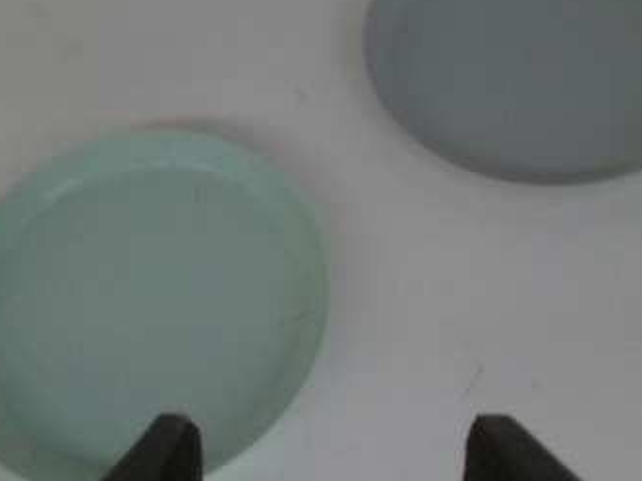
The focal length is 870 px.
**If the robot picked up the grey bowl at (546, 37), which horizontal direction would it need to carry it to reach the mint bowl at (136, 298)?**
left

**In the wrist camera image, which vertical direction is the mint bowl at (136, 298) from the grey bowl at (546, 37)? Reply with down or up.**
down

